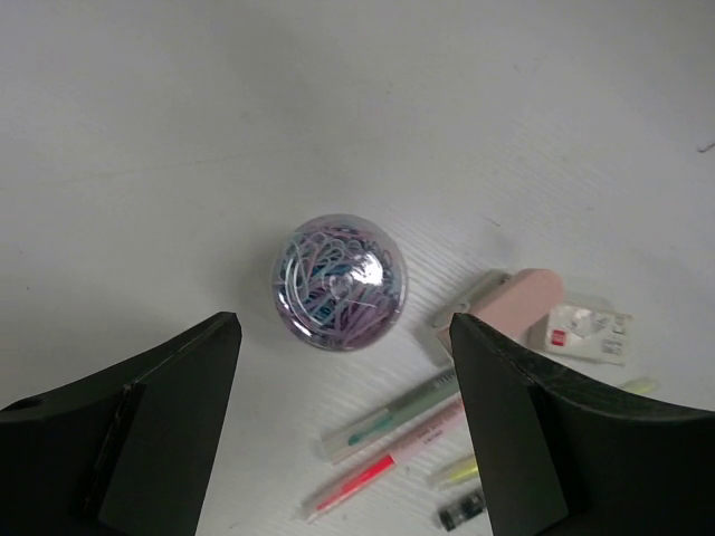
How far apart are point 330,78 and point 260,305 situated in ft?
0.431

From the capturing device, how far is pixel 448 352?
0.234 m

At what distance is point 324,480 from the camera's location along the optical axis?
0.739 ft

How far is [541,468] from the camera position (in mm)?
77

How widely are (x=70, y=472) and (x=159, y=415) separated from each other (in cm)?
2.8

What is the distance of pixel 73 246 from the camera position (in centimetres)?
21.0

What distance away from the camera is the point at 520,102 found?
267mm

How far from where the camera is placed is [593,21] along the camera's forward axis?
0.283 m

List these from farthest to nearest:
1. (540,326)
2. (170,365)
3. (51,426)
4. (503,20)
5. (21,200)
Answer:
(503,20) > (540,326) > (21,200) > (170,365) > (51,426)

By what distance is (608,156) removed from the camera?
0.909ft

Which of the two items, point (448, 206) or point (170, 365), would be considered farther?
point (448, 206)

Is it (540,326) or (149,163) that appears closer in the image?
(149,163)

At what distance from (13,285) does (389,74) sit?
22.2 centimetres

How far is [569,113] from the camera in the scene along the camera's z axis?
27.4 cm

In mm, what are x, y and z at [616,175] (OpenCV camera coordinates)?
(164, -63, 277)

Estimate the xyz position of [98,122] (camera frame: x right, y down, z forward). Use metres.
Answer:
(-0.131, -0.076, 0.217)

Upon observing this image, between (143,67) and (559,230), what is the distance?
250 millimetres
